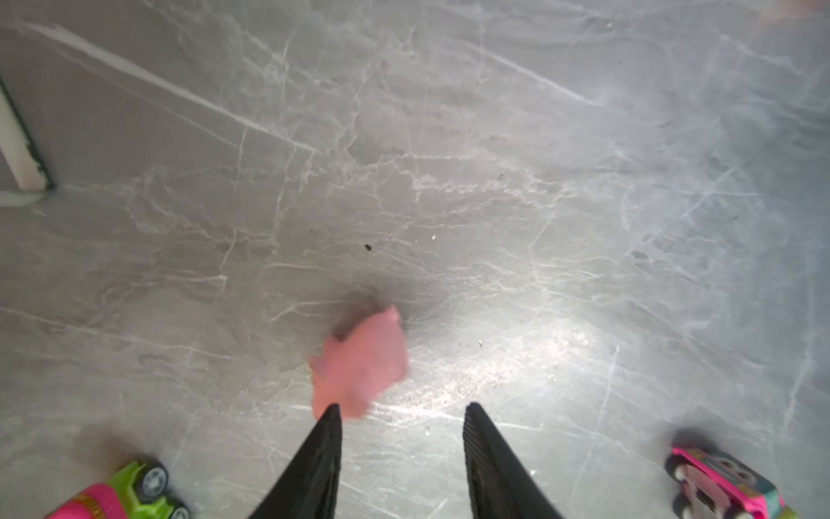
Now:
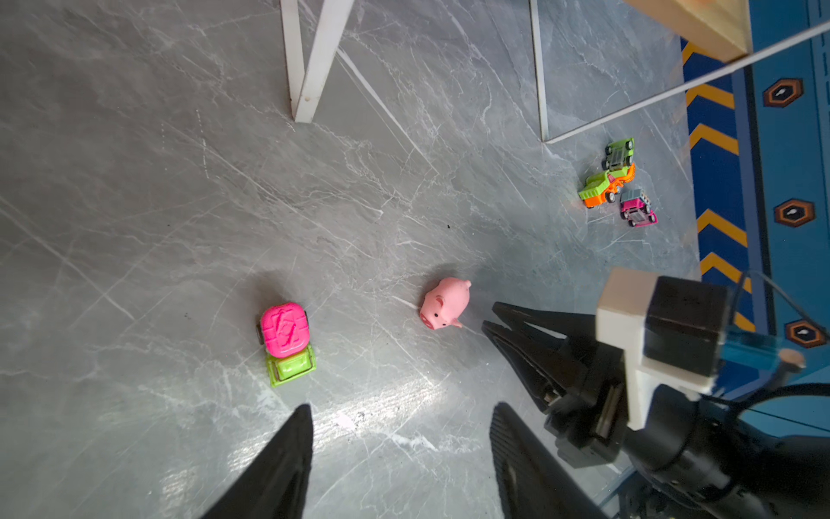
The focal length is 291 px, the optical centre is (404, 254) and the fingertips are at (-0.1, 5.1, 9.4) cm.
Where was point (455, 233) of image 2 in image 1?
[389, 254]
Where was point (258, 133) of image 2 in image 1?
[6, 246]
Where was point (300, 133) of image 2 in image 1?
[53, 213]
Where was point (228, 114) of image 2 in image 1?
out of view
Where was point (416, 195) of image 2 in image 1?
[278, 217]
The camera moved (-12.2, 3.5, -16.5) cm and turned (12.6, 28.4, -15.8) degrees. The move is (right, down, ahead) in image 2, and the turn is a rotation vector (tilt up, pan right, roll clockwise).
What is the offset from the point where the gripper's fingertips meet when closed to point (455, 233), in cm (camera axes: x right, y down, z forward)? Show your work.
Same point in image 1: (389, 254)
Lens distortion: small
Without the rotation = (389, 254) rotated by (-12.6, -28.4, 15.8) degrees = (216, 297)
Disparity in x = 216 - 455 = -239 px
Pixels from centre = 216 - 404 = -188 px
Depth = (focal length * move right - pixels from centre * move ahead) / disparity = (291 * (-12.2) - (-188) * (-16.5)) / (-239) = (-3550.2 - 3102) / (-239) = -6652.2 / (-239) = 27.8 cm
Right of the camera ~ 4.9 cm
Down from the camera ~ -1.8 cm
Offset = (right, down, depth) - fingertips = (4.9, -1.8, 27.8) - (-0.1, 5.1, 9.4) = (5.0, -6.9, 18.4) cm
Would the fingertips close on that exact spot? no
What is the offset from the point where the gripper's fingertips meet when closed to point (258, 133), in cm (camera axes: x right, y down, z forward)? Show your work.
Same point in image 1: (6, 246)
Lens distortion: small
Without the rotation = (6, 246) rotated by (-12.6, -28.4, 15.8) degrees = (-1379, -85)
Disparity in x = -1379 - 258 = -1637 px
Pixels from centre = -1379 - 404 = -1783 px
Depth = (focal length * move right - pixels from centre * move ahead) / disparity = (291 * (-12.2) - (-1783) * (-16.5)) / (-1637) = (-3550.2 - 29419.5) / (-1637) = -32969.7 / (-1637) = 20.1 cm
Right of the camera ~ -10.1 cm
Down from the camera ~ -7.8 cm
Offset = (right, down, depth) - fingertips = (-10.1, -7.8, 20.1) - (-0.1, 5.1, 9.4) = (-10.0, -12.9, 10.7) cm
Would the fingertips close on that exact spot? no
